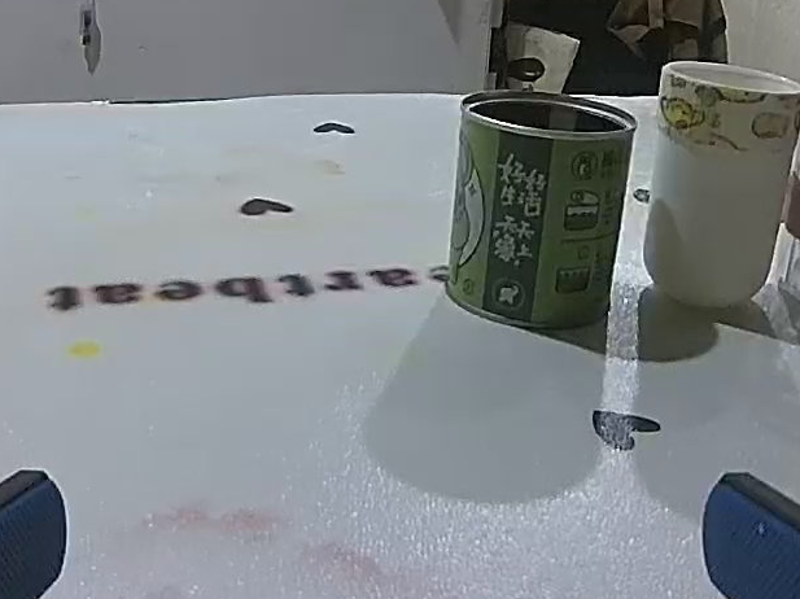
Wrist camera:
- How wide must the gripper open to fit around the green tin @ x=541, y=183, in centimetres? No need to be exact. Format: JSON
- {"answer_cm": 7}
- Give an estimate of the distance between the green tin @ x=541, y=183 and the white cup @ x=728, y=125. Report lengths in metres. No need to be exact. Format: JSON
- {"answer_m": 0.08}
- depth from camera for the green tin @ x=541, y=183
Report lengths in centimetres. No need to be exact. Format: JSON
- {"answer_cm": 37}
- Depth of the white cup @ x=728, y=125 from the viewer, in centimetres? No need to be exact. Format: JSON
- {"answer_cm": 37}
